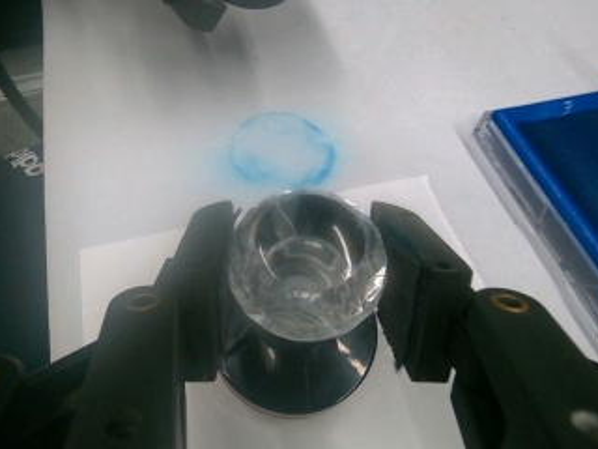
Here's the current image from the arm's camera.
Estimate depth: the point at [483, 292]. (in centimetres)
7.6 cm
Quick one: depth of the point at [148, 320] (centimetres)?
6.5 cm
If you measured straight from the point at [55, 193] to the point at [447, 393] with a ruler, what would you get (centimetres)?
17.3 cm
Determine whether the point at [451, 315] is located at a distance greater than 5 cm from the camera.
Yes
